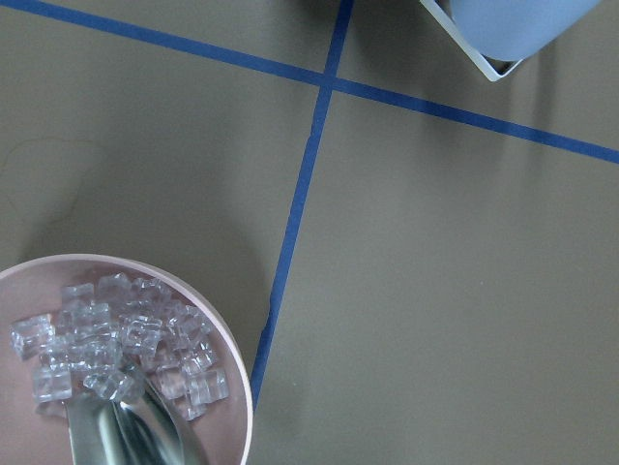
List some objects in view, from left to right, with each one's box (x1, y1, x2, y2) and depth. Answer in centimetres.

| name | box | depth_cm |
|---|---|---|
| pink bowl | [0, 255, 252, 465] | 31.2 |
| clear plastic ice cube | [11, 314, 54, 360] | 32.8 |
| clear plastic ice cube | [32, 366, 73, 403] | 33.3 |
| clear plastic ice cube | [40, 335, 70, 369] | 33.2 |
| clear plastic ice cube | [61, 283, 95, 307] | 33.3 |
| clear plastic ice cube | [68, 336, 123, 378] | 33.3 |
| clear plastic ice cube | [71, 303, 111, 340] | 33.2 |
| clear plastic ice cube | [83, 370, 144, 402] | 32.8 |
| clear plastic ice cube | [95, 272, 132, 307] | 33.8 |
| clear plastic ice cube | [121, 315, 162, 356] | 33.9 |
| clear plastic ice cube | [132, 278, 172, 310] | 34.1 |
| clear plastic ice cube | [139, 339, 179, 373] | 34.7 |
| clear plastic ice cube | [156, 364, 187, 399] | 34.9 |
| clear plastic ice cube | [168, 306, 213, 349] | 34.5 |
| clear plastic ice cube | [173, 393, 207, 421] | 35.1 |
| clear plastic ice cube | [186, 368, 229, 405] | 34.6 |
| white plastic holder | [420, 0, 523, 81] | 36.1 |

